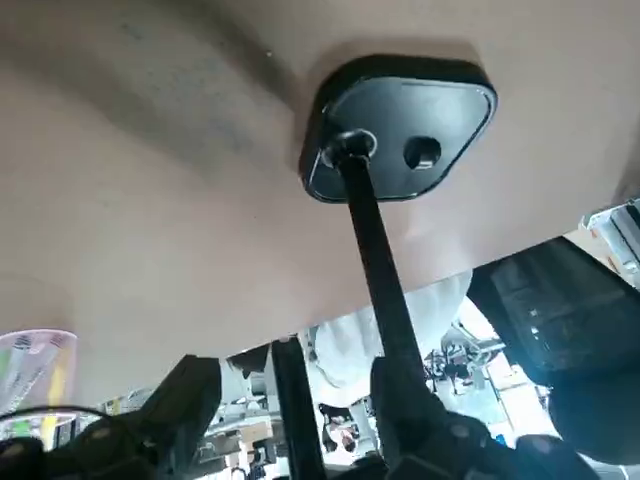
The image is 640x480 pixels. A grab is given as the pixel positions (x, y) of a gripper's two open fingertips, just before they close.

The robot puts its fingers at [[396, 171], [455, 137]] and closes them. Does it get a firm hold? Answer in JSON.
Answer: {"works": false, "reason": "slips"}

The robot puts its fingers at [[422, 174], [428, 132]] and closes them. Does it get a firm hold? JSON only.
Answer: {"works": true}

